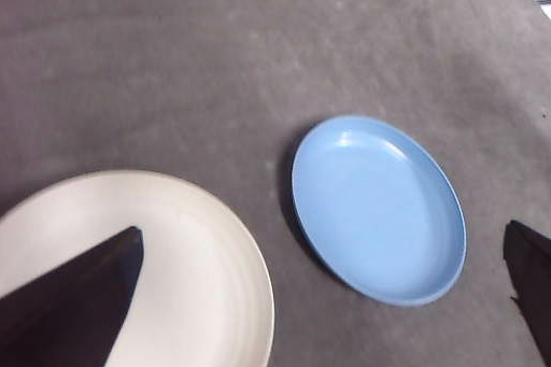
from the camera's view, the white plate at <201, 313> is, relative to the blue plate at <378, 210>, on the left.
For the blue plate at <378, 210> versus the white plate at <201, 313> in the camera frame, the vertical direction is up.
